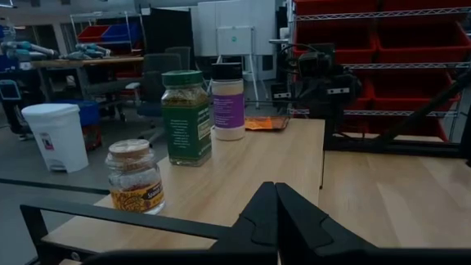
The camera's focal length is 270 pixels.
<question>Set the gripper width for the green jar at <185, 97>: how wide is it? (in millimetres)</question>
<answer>About 52 mm</answer>
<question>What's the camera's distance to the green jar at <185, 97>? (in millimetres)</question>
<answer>About 300 mm</answer>
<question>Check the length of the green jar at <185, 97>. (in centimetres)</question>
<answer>About 11.5 cm</answer>
